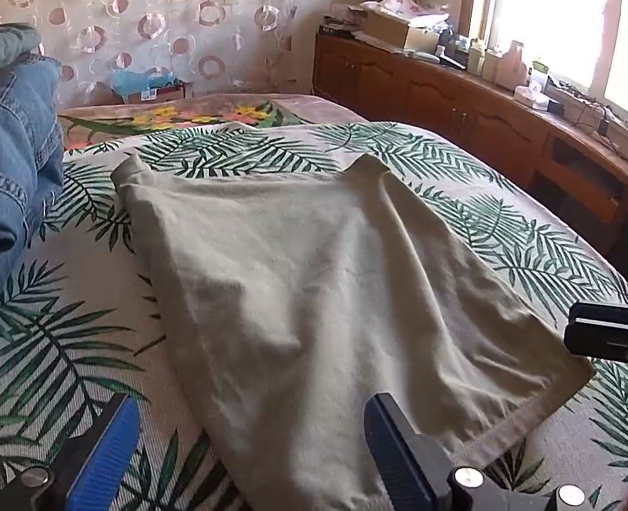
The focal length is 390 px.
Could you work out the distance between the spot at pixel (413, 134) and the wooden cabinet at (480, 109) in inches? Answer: 41.9 inches
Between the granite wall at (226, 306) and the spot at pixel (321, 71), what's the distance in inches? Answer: Granite wall not found
